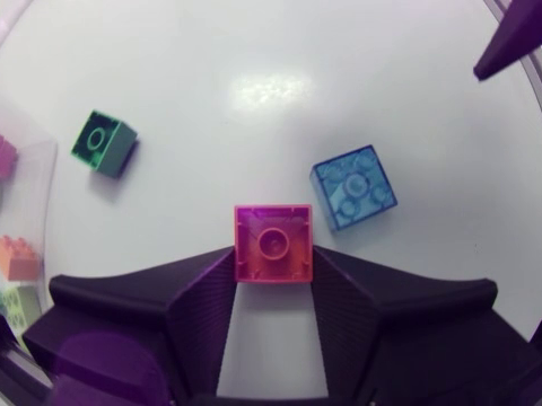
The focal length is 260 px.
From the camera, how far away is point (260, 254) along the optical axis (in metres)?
0.107

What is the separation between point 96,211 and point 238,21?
0.543 ft

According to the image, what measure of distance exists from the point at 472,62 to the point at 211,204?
0.228m

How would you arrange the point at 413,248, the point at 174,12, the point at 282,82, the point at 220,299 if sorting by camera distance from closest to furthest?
the point at 220,299, the point at 413,248, the point at 282,82, the point at 174,12

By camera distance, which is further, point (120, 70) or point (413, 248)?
point (120, 70)

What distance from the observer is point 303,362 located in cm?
11.4

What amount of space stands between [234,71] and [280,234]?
107mm

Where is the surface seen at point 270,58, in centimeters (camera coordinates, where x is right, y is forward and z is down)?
(0.0, 14.5, -9.3)

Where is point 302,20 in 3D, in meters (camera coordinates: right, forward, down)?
(0.023, 0.150, -0.131)

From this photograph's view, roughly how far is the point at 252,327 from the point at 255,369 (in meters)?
0.025

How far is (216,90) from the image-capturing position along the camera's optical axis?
0.143m

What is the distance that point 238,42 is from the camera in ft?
0.490

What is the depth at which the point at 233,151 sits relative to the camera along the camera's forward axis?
0.444 feet

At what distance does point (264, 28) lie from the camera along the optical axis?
0.494 feet

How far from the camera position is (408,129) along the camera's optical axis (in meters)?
0.131

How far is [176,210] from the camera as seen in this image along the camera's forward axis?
0.433 feet

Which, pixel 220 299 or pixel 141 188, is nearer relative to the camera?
pixel 220 299

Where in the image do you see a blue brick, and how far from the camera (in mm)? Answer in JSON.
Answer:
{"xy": [355, 187], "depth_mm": 110}

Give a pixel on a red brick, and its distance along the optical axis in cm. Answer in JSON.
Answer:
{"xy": [273, 244], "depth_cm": 10.7}

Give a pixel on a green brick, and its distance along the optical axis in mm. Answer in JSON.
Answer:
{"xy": [102, 142], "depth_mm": 121}
